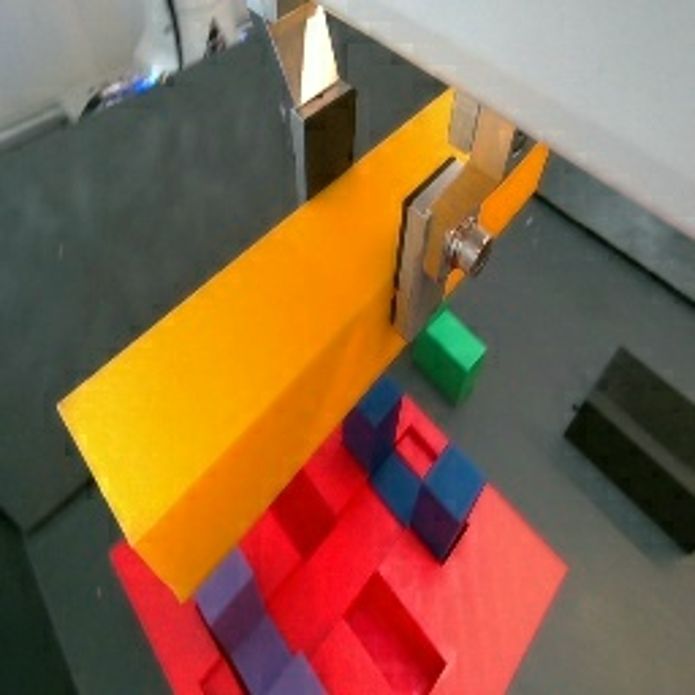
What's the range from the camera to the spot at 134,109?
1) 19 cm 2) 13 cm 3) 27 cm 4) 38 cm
4) 38 cm
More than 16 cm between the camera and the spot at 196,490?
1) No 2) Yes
1) No
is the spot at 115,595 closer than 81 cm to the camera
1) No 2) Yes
2) Yes
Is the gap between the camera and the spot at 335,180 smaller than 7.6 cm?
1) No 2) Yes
1) No
